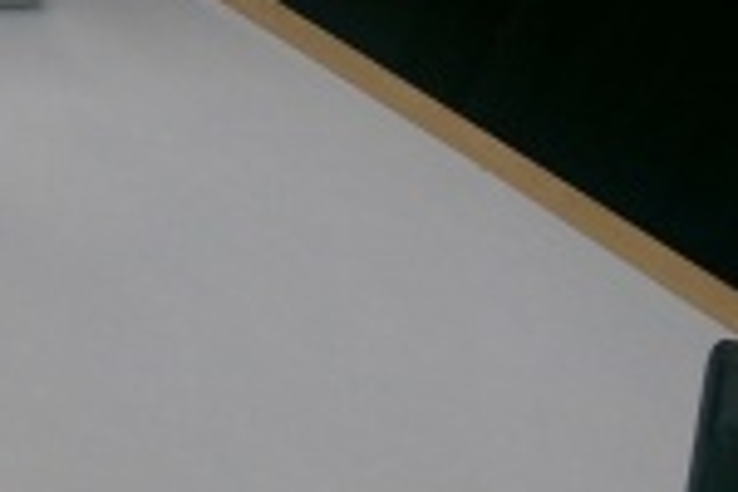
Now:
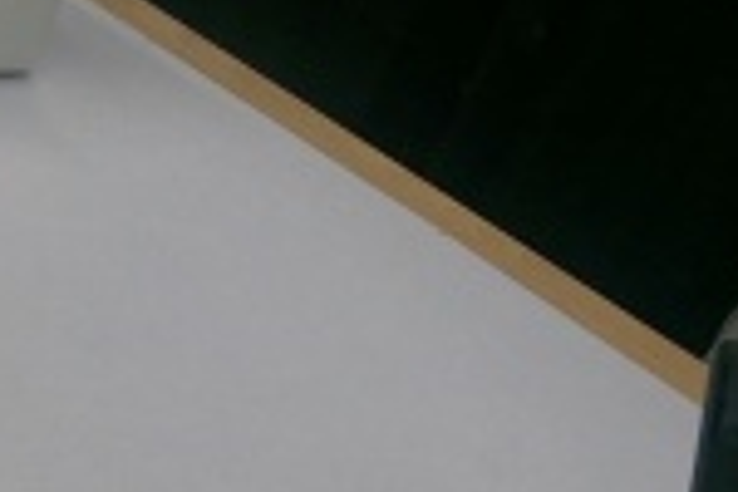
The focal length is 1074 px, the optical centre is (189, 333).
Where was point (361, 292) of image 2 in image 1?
[395, 232]
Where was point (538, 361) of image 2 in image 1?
[582, 304]
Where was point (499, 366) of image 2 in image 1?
[541, 309]
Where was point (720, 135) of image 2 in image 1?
out of view
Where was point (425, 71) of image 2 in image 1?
[459, 9]
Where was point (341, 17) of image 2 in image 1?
out of view
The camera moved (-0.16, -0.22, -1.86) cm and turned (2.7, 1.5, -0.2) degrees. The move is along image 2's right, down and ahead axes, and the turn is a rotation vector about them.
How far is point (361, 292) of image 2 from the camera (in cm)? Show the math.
Same point in image 1: (395, 232)
Lens distortion: small
Corrected for the turn = (395, 232) rotated by (-2.7, -1.5, 0.2) degrees = (366, 284)
Disparity in y = 284 − 292 = -8 px, too small to triangulate
Estimated depth ≈ 41.7 cm
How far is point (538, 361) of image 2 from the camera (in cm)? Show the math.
Same point in image 1: (582, 304)
Lens distortion: small
Corrected for the turn = (582, 304) rotated by (-2.7, -1.5, 0.2) degrees = (550, 356)
Disparity in x = 550 − 538 = 12 px
Pixels from centre = 550 − 189 = 361 px
Depth = (focal length × move right − pixels from centre × move ahead) ÷ disparity = (1074 × (-0.16) − 361 × (-1.86)) ÷ 12 = (-171.84 − (-671.46)) ÷ 12 = 499.62 ÷ 12 = 41.6 cm
